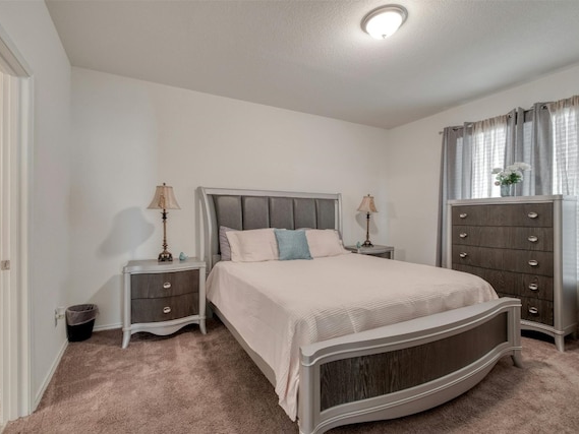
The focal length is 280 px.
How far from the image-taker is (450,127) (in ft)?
12.3

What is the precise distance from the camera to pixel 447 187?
3.74m

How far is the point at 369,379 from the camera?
1.39 metres

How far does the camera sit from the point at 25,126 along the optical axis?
5.10ft

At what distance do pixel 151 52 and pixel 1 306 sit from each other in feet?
7.28

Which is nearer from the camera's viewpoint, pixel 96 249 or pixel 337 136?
pixel 96 249

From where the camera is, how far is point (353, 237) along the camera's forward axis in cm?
435

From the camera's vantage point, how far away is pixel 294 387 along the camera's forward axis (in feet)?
4.27

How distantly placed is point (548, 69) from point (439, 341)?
2.99m

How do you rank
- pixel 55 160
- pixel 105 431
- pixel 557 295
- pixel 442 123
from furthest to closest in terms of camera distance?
pixel 442 123 > pixel 557 295 > pixel 55 160 > pixel 105 431

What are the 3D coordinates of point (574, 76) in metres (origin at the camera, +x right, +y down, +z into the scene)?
(2.73, -1.35, 2.78)

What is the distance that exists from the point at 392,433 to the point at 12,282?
87.4 inches

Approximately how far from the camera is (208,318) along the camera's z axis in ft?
10.0

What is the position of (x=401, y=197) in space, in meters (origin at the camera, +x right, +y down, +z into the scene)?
(1.79, -0.31, 4.53)

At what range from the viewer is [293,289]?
177 cm

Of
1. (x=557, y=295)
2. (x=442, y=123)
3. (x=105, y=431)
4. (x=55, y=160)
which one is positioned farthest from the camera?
(x=442, y=123)

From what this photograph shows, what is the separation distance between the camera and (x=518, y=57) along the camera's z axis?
2584mm

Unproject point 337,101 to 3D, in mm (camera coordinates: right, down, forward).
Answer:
(599, -1470, 3532)

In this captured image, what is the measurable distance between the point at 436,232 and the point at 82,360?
428cm

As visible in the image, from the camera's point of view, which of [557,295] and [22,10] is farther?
[557,295]

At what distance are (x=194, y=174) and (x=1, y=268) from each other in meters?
1.93

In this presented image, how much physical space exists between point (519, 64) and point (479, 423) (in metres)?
3.03

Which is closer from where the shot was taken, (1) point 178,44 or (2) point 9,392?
(2) point 9,392
